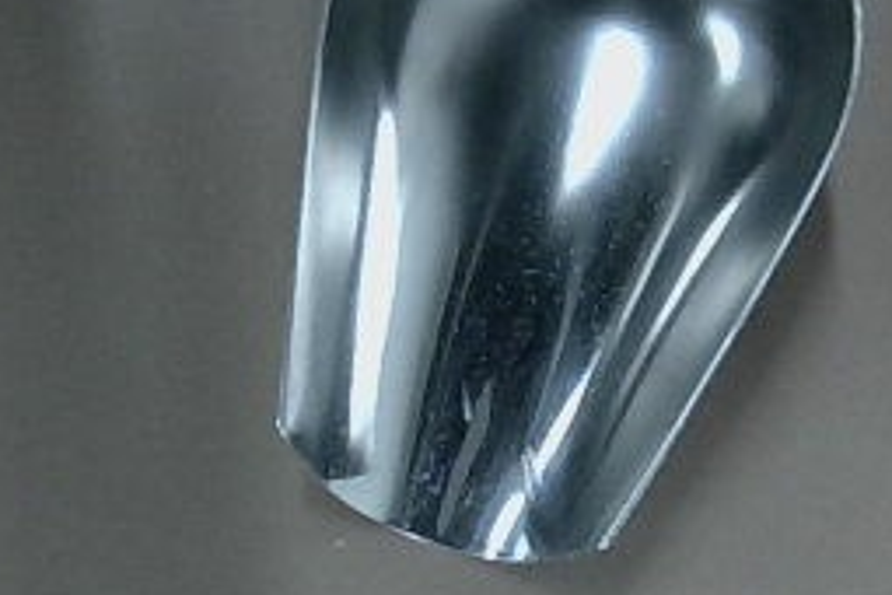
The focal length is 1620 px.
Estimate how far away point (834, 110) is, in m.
0.291
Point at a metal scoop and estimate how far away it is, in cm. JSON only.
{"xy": [582, 82], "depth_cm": 29.8}
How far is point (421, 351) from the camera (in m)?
0.311
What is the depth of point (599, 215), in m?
0.302
